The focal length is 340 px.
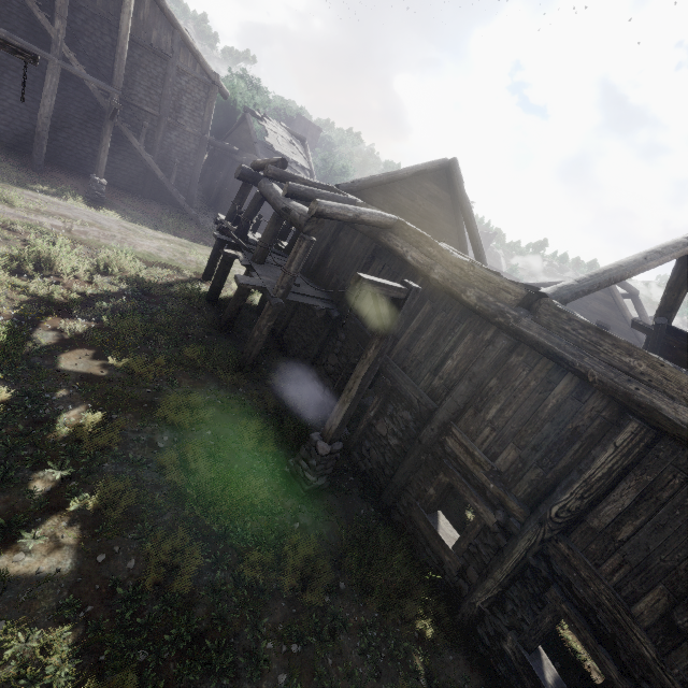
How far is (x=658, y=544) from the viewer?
4465 millimetres

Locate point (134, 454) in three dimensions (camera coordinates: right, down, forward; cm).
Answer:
(-384, 202, 632)

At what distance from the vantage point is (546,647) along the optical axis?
259 inches

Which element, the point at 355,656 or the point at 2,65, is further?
the point at 2,65

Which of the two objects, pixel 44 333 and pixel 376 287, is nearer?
pixel 376 287

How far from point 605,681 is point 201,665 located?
17.7 feet

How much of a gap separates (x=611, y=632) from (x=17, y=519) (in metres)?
8.15

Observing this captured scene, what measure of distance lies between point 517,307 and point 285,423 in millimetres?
5863

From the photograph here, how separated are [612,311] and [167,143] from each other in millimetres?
28019

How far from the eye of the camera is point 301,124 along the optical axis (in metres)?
44.8

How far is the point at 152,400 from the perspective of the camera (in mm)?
7672

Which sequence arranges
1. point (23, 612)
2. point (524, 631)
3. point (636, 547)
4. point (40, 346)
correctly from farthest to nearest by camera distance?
point (40, 346), point (524, 631), point (636, 547), point (23, 612)

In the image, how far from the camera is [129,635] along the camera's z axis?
415 cm

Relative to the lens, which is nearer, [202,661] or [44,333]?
[202,661]

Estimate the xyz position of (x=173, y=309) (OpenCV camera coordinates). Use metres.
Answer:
(-5.84, -1.20, 11.79)

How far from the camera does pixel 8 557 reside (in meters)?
4.29

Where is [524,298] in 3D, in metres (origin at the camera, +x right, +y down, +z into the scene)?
(3.38, -0.86, 6.46)

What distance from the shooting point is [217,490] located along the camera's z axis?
580 centimetres

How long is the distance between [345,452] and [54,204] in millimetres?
15299

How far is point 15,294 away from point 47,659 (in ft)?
28.1

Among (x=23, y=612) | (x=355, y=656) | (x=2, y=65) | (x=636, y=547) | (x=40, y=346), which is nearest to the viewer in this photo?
(x=23, y=612)

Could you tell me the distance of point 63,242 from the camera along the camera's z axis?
1155cm

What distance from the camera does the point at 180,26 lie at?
61.6ft
